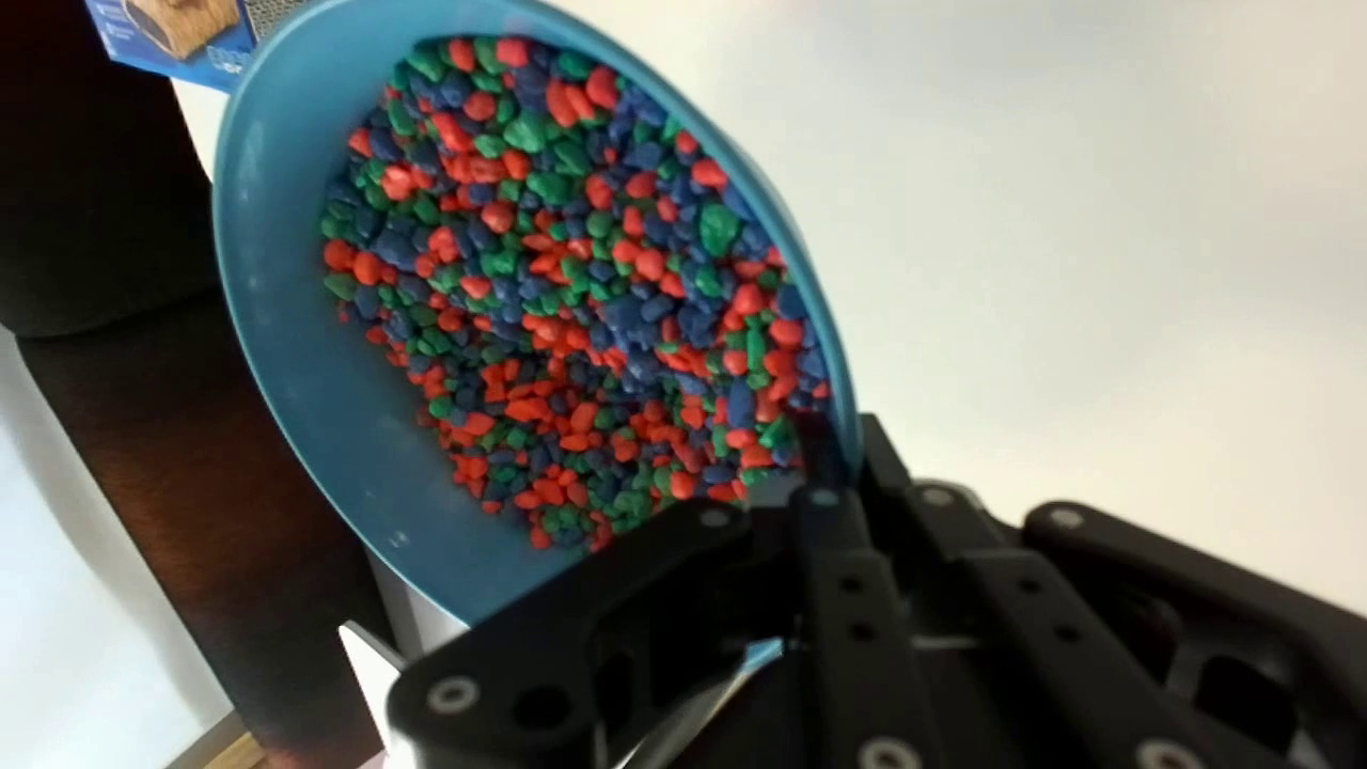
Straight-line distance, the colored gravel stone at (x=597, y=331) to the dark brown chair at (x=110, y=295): 1177 mm.
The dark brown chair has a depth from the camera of 1077 mm.
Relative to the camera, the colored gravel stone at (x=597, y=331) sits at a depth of 196 mm.
